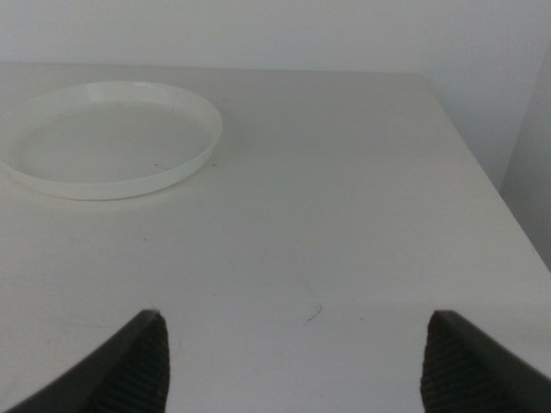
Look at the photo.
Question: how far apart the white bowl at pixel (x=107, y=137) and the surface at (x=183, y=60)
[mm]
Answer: roughly 179 millimeters

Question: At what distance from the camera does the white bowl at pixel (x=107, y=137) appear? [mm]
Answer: roughly 468 millimeters

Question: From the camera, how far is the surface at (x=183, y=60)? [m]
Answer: roughly 0.605 meters

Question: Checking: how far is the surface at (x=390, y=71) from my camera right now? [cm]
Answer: roughly 61.4 centimeters

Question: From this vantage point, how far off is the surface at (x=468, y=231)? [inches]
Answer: roughly 14.9 inches

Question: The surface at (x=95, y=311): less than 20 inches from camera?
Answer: yes

